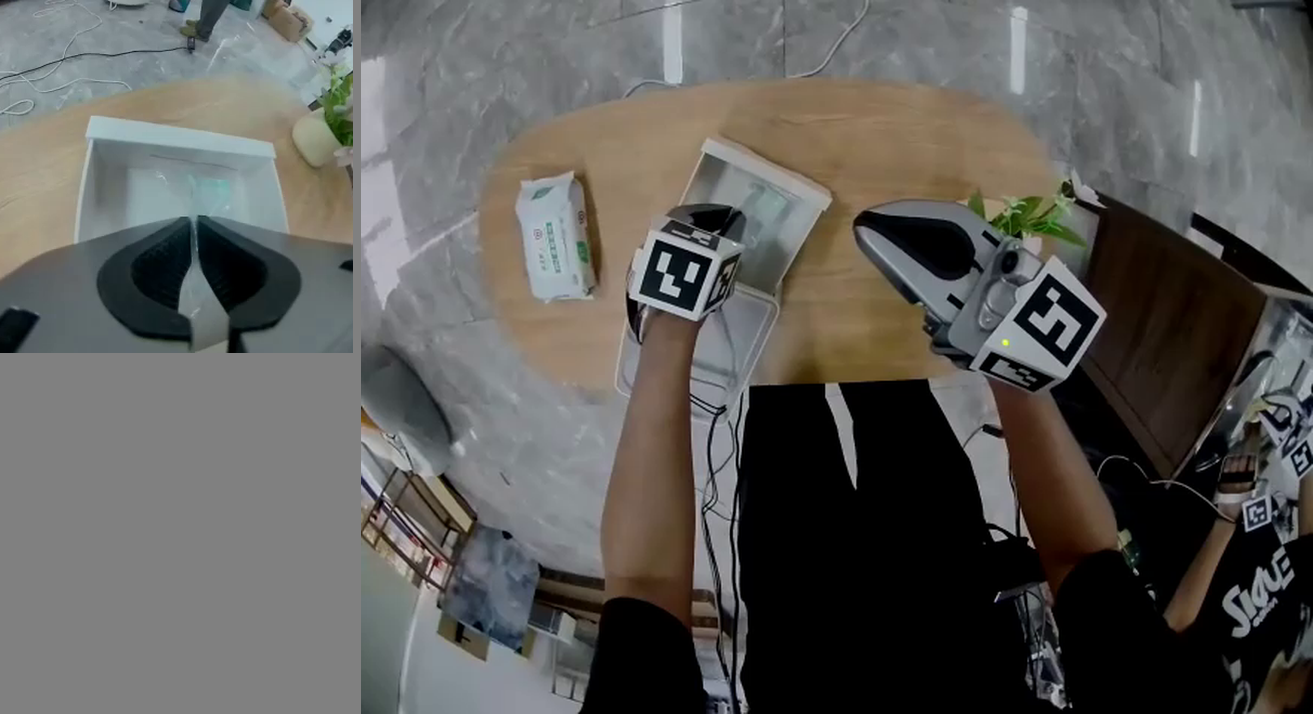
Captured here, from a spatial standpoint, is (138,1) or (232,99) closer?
(232,99)

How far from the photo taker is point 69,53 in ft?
2.235

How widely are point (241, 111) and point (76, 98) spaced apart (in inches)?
29.50

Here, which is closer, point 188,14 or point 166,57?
point 166,57

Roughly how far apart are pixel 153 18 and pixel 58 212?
5.189ft

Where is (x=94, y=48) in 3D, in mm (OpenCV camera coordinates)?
(-518, -737, 739)

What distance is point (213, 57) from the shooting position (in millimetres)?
1041

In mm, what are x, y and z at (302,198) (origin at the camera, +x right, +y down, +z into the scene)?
(223, 50, 249)

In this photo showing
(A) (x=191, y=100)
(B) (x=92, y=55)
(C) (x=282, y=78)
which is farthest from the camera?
(C) (x=282, y=78)

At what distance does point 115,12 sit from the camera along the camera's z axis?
872 millimetres

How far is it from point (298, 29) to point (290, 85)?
2171 mm

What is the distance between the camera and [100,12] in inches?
32.48

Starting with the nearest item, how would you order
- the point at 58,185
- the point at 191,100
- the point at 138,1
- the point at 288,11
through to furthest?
the point at 58,185 < the point at 191,100 < the point at 138,1 < the point at 288,11

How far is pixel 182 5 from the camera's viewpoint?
1.082m

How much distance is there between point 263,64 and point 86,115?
185.2 cm

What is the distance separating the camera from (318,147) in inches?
9.58

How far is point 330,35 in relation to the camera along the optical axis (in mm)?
2508

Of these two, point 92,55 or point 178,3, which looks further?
point 178,3

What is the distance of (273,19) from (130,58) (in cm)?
351.9

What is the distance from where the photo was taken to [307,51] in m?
2.435

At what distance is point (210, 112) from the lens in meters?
0.242

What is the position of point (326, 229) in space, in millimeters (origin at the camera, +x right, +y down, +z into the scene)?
(285, 119, 247)

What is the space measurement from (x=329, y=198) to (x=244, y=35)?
7.048 feet
